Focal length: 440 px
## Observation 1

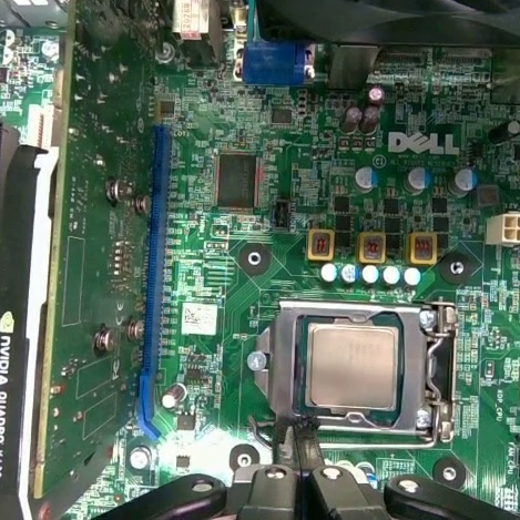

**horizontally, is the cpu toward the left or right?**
right

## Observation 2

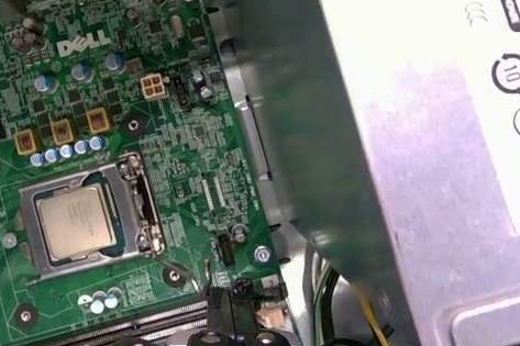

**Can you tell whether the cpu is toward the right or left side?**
left

